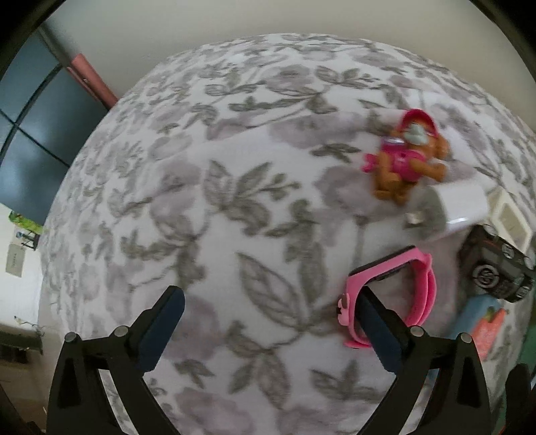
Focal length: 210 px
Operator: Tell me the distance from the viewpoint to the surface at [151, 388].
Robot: 11.7 cm.
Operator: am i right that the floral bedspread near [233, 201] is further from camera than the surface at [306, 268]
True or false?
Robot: True.
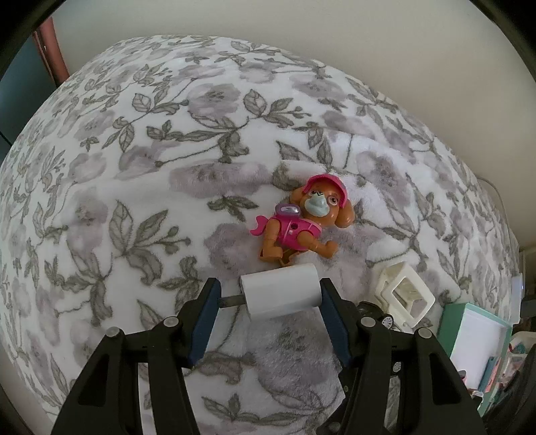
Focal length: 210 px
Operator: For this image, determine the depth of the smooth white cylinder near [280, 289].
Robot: 10.6 cm.
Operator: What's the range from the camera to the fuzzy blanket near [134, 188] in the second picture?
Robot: 14.3 cm.
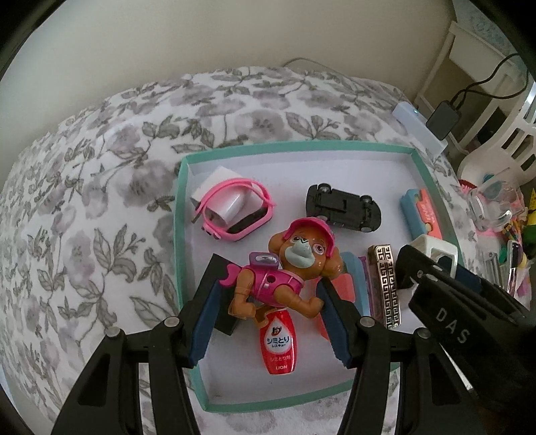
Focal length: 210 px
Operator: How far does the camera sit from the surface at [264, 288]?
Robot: 10.7 cm.
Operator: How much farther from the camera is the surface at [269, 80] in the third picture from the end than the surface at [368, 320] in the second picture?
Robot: 13.0 cm.
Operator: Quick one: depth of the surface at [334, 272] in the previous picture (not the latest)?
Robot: 15.3 cm.
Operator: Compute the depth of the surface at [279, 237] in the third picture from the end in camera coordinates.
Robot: 13.5 cm.
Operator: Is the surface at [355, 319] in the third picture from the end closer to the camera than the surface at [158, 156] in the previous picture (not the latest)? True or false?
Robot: True.
